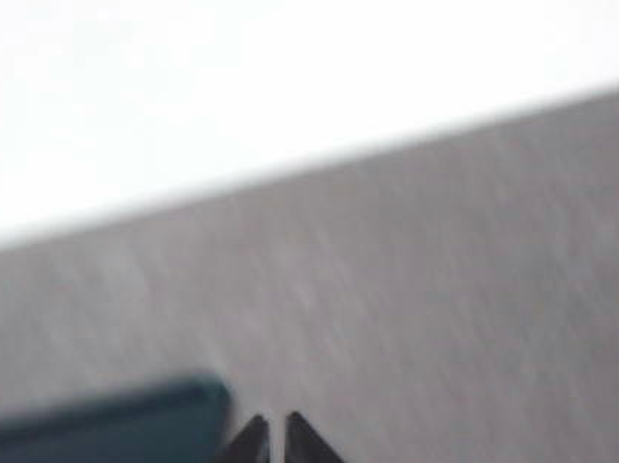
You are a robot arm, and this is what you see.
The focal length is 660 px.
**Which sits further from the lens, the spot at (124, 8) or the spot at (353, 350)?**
the spot at (124, 8)

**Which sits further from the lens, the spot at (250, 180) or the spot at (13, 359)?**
the spot at (250, 180)

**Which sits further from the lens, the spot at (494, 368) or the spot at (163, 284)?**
the spot at (163, 284)

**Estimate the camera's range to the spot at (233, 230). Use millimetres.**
about 634 mm

